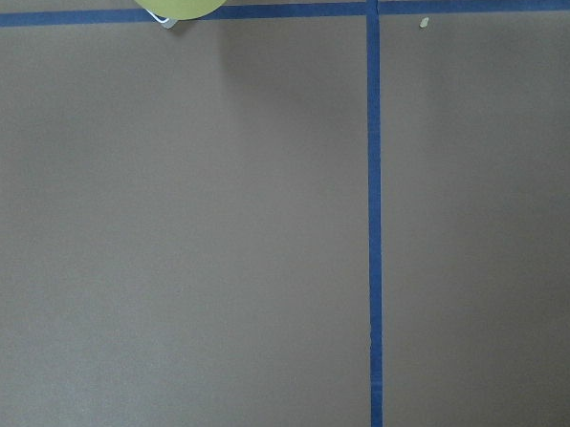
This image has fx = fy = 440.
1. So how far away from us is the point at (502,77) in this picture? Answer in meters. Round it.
0.34 m
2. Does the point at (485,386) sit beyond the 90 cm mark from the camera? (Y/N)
N
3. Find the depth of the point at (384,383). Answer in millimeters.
374 mm
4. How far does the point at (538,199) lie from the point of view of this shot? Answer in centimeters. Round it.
35 cm
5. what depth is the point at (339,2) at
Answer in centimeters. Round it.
34 cm
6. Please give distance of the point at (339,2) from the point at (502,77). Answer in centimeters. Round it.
14 cm
